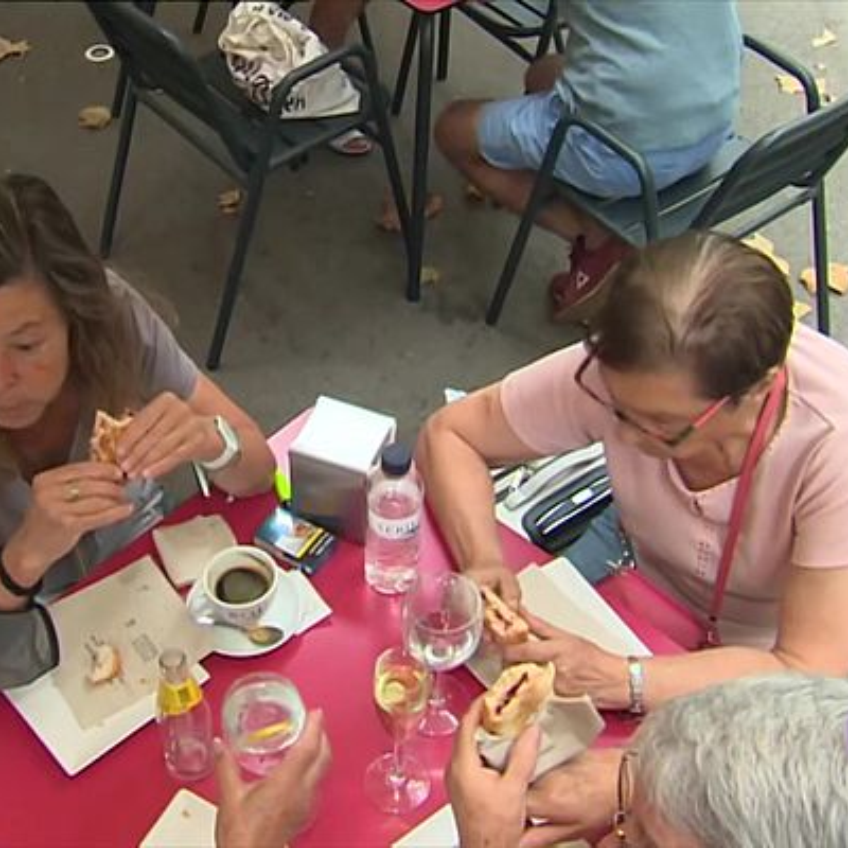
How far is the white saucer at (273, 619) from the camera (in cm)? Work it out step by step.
Endpoints: (190, 613), (305, 594)
True size: about 16.4 cm
Size in pixels = sqrt((305 - 190)^2 + (613 - 594)^2) = 117 px
Focal length: about 1210 px
Depth = focal length * true size / size in pixels = 1210 * 16.4 / 117 = 169.6 cm
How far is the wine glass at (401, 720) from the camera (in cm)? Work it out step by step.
Endpoints: (399, 647), (399, 815)
True size: about 21.8 cm
Size in pixels = 815 - 647 = 168 px
Depth = focal length * true size / size in pixels = 1210 * 21.8 / 168 = 157.0 cm
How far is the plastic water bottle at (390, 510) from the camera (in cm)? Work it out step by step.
Endpoints: (397, 443), (390, 596)
True size: about 22.3 cm
Size in pixels = sqrt((397 - 390)^2 + (596 - 443)^2) = 153 px
Depth = focal length * true size / size in pixels = 1210 * 22.3 / 153 = 176.4 cm
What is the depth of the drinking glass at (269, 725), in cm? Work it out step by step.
Endpoints: (259, 673), (259, 777)
True size: about 13.7 cm
Size in pixels = 777 - 673 = 104 px
Depth = focal length * true size / size in pixels = 1210 * 13.7 / 104 = 159.4 cm
